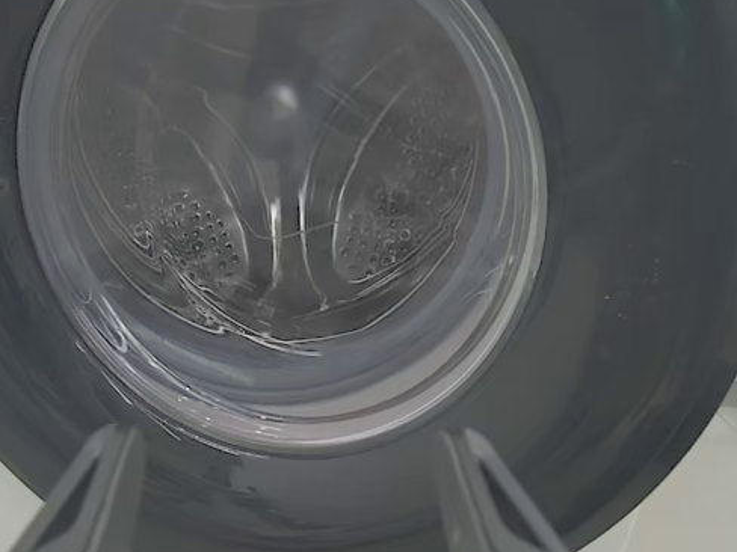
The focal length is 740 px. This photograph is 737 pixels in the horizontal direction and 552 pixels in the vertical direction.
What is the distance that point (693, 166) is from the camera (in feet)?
1.014

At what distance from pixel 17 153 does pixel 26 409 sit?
0.159 m

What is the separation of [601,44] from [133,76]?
274 mm

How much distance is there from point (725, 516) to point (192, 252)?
0.811 metres

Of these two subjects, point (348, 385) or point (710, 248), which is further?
point (348, 385)

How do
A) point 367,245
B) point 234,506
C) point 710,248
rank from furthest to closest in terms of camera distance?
1. point 367,245
2. point 234,506
3. point 710,248

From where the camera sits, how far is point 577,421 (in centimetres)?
36.0

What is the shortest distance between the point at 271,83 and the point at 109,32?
98 millimetres

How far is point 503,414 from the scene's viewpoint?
38.4 cm

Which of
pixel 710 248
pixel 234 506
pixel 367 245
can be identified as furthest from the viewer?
pixel 367 245

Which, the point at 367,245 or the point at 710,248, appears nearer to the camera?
the point at 710,248

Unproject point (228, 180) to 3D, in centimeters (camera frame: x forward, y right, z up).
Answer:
(49.3, -9.2, 6.2)

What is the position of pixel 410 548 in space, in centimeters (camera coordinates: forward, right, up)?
(38.7, 2.3, -14.7)

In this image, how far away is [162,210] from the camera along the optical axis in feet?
1.627

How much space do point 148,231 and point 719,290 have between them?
34.5 centimetres

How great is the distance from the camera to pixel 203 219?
500mm

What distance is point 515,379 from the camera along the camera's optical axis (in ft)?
1.239

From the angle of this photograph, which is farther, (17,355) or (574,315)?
(17,355)

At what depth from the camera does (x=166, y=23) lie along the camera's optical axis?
44.0cm

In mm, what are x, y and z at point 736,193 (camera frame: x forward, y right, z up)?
(303, 141, 30)

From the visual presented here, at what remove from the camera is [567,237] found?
1.135 ft

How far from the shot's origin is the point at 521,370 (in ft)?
1.229
